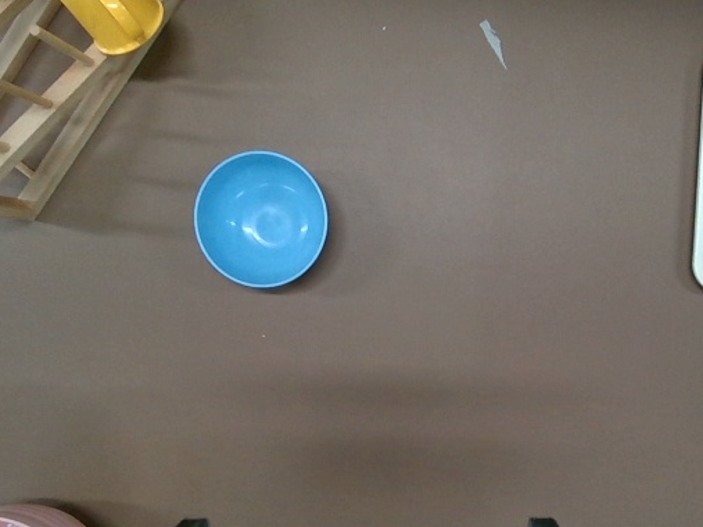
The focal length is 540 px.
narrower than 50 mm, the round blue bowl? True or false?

False

